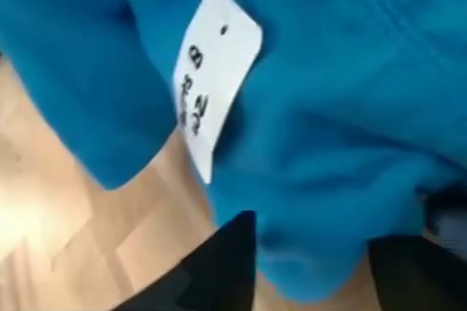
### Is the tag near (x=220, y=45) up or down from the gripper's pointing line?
Up

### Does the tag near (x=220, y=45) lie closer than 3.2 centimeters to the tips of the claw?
No

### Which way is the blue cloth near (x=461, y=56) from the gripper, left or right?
right

